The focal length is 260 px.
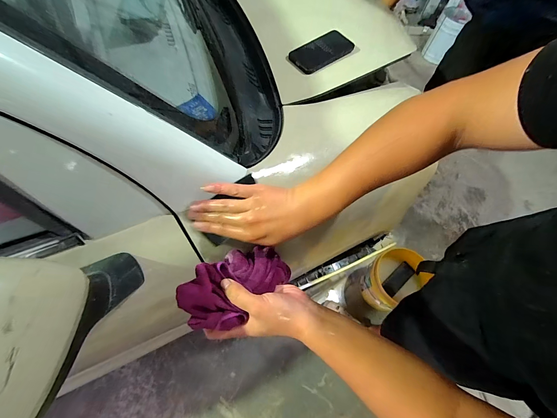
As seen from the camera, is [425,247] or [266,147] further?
[425,247]

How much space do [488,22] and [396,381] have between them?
119.7 cm

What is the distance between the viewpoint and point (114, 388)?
101.9 cm

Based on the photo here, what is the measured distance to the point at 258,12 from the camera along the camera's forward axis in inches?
42.73

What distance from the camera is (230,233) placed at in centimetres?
39.0

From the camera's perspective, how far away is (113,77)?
0.950 ft

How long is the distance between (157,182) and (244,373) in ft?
3.376

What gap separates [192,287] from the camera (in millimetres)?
330

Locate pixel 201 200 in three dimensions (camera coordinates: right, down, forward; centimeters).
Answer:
(-11.3, -1.2, 38.0)

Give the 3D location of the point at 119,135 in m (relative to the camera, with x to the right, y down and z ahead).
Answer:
(-0.175, -0.081, 0.286)

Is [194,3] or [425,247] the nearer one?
[194,3]

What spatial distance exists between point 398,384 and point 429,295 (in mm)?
337

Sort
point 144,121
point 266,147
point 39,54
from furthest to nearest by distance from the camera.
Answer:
point 266,147 → point 144,121 → point 39,54

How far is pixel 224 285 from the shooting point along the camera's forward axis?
346 millimetres

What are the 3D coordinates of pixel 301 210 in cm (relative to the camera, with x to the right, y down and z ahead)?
(3.2, 0.2, 36.3)

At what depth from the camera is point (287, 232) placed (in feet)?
1.218

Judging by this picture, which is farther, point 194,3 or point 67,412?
point 67,412

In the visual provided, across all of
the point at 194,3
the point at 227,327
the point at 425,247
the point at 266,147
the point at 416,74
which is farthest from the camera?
the point at 416,74

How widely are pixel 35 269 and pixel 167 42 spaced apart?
486 mm

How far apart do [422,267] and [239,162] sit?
47.1cm

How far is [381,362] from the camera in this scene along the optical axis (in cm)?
32.0

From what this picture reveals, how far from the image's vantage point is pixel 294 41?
3.862 feet

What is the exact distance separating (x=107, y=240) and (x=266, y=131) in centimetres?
33.8
